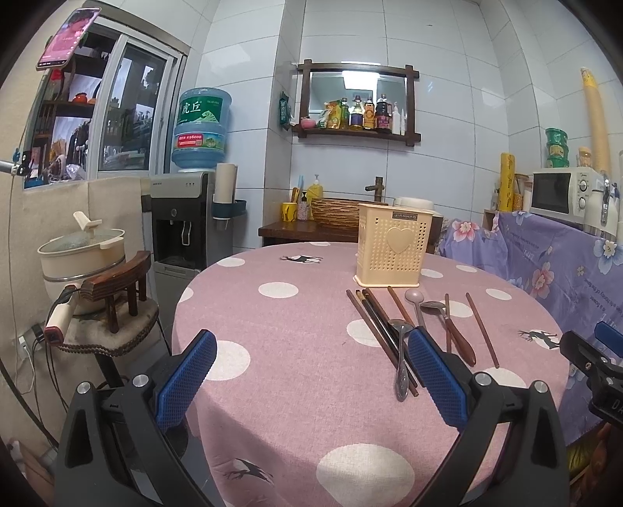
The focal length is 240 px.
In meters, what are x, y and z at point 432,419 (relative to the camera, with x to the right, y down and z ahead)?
(0.105, 0.138, 0.157)

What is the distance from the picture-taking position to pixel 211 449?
0.437 ft

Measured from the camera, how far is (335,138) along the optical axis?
1.325 meters

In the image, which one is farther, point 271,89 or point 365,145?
point 365,145

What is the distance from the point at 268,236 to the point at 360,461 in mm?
1081

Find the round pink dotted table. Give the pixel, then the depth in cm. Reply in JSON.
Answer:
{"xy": [280, 319], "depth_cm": 32.2}

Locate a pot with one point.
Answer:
(83, 249)

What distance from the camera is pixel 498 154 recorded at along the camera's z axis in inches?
43.63

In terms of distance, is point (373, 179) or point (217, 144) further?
point (373, 179)

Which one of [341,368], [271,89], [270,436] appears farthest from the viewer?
[271,89]

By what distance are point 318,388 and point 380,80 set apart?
165.6 centimetres

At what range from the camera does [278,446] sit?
13.7 centimetres

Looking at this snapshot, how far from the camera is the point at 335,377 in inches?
8.60

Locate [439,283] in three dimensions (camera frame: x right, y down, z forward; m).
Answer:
(0.291, 0.049, 0.490)

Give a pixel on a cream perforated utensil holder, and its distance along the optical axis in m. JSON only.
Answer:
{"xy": [394, 245], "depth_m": 0.432}

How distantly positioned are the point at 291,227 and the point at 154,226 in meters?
0.663

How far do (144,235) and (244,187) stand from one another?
548 millimetres

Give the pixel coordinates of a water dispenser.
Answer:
[183,222]

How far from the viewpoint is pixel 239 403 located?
6.85 inches

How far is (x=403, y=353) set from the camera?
0.814 feet

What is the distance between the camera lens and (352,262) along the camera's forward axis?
0.614 metres

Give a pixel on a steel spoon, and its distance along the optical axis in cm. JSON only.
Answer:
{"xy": [400, 351], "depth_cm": 25.0}
